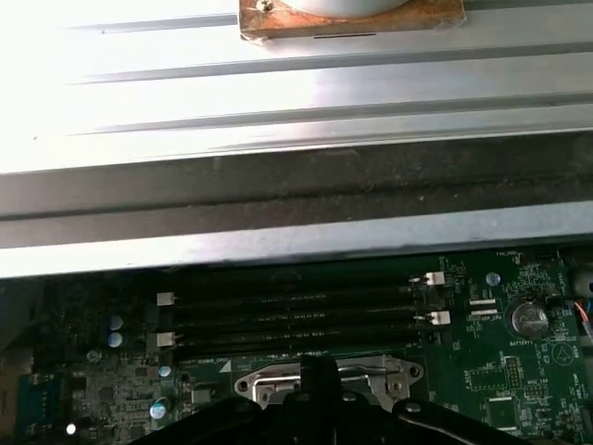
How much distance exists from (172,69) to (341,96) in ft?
0.39

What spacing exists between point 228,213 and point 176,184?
0.01m

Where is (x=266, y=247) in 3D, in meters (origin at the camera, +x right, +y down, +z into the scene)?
(-0.005, 0.004, 0.064)

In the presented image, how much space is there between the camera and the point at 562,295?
0.21 m

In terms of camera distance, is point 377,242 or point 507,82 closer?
point 377,242

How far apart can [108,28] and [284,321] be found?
24.3 cm

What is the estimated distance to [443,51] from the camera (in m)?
0.26

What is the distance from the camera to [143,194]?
0.06m

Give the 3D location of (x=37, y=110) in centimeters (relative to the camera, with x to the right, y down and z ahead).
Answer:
(-18.1, -8.1, 25.3)

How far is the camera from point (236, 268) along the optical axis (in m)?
0.21

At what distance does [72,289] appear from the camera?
208mm

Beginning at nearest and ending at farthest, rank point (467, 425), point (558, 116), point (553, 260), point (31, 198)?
point (31, 198) → point (467, 425) → point (553, 260) → point (558, 116)

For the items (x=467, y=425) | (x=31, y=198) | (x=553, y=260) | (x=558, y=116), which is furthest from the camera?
(x=558, y=116)

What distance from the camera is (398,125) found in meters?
0.25

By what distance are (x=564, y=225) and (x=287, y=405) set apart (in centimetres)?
8.3

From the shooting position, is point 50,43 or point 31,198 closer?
point 31,198

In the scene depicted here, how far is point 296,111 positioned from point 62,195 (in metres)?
0.20

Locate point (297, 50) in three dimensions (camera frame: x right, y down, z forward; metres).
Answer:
(0.001, -0.124, 0.256)

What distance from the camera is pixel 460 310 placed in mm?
207

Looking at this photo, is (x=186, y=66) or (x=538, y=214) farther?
(x=186, y=66)

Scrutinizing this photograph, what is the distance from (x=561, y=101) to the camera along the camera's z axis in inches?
9.85

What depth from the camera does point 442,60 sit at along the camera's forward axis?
255 millimetres

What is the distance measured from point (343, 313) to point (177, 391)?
100mm
